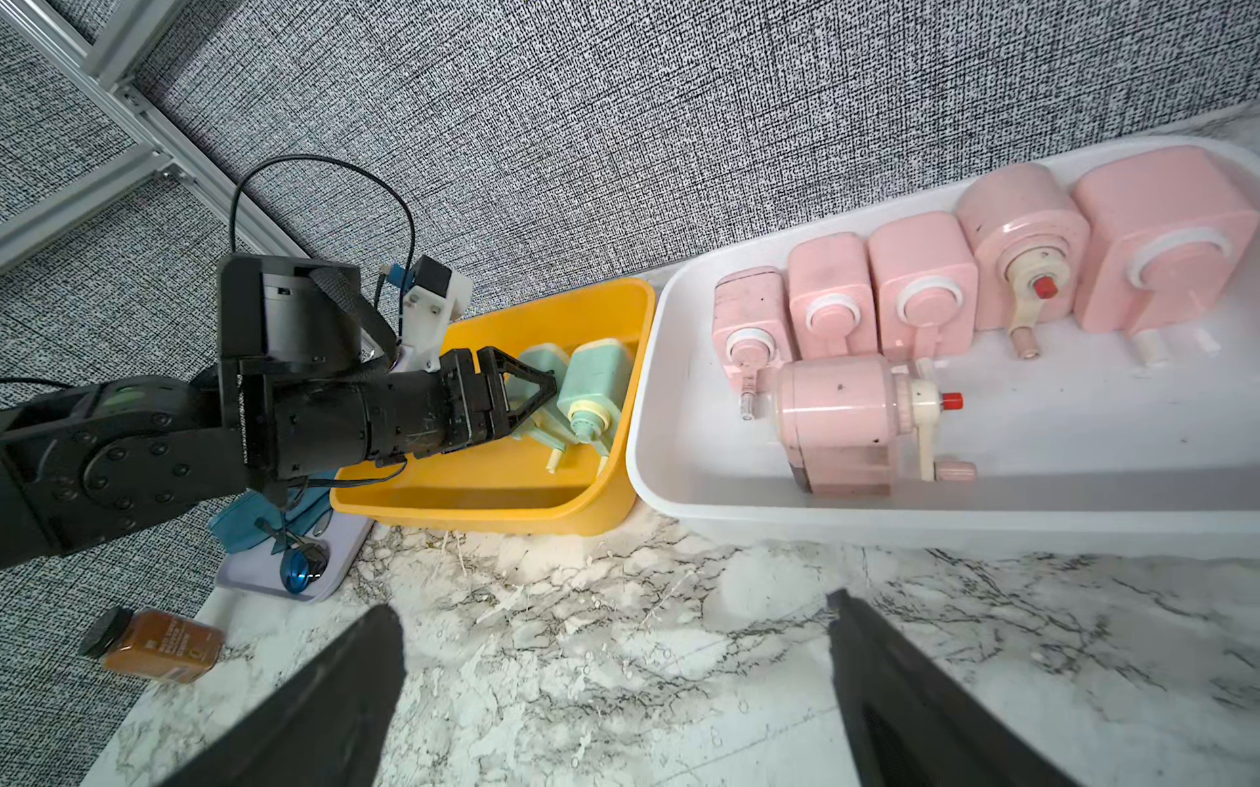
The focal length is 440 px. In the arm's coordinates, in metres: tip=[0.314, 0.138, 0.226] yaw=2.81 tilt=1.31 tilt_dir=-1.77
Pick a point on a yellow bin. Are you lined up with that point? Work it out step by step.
Yellow bin: at (487, 487)
Where the gripper would land, going straight down: (801, 783)
Gap right in the picture ≈ -0.260 m
Gap up in the picture ≈ 0.242 m
Picture right, in the arm's axes = (cos(yaw), sin(yaw)) = (cos(2.81), sin(2.81)) = (-0.946, 0.326)
Picture up, in the arm's axes = (-sin(yaw), cos(yaw)) = (-0.326, -0.946)
Move = gap right · picture right + gap up · picture up = -0.260 · (-0.946, 0.326) + 0.242 · (-0.326, -0.946) = (0.167, -0.314) m
Target = tip + move = (0.314, 0.138) + (0.167, -0.314) = (0.481, -0.176) m
Length of the move = √(0.167² + (-0.314)²) = 0.356 m
Lined up (within 0.02 m)? 0.356 ≥ 0.02, so no
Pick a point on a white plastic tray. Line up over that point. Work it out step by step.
White plastic tray: at (1113, 452)
Where the gripper would land, going straight down: (801, 783)
Gap right in the picture ≈ 0.209 m
Gap up in the picture ≈ 0.123 m
Picture right, in the arm's axes = (cos(yaw), sin(yaw)) = (cos(2.81), sin(2.81)) = (-0.946, 0.326)
Picture up, in the arm's axes = (-sin(yaw), cos(yaw)) = (-0.326, -0.946)
Move = gap right · picture right + gap up · picture up = 0.209 · (-0.946, 0.326) + 0.123 · (-0.326, -0.946) = (-0.238, -0.048) m
Target = tip + move = (0.314, 0.138) + (-0.238, -0.048) = (0.076, 0.090) m
Length of the move = √((-0.238)² + (-0.048)²) = 0.243 m
Lined up to begin with (within 0.02 m)? 0.243 ≥ 0.02, so no
